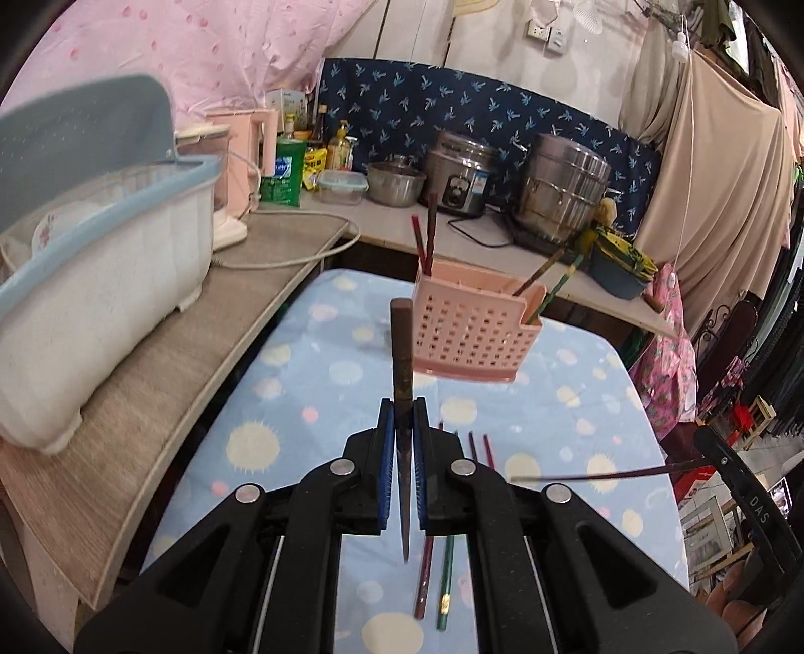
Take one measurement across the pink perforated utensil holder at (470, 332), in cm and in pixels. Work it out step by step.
Physical span ≈ 15.8 cm
Edge pixels: (463, 379), (485, 269)
Span in pixels = √((485 - 463)² + (379 - 269)²) = 112 px
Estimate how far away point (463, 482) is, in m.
0.067
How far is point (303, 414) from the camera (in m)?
0.339
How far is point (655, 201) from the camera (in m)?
0.846
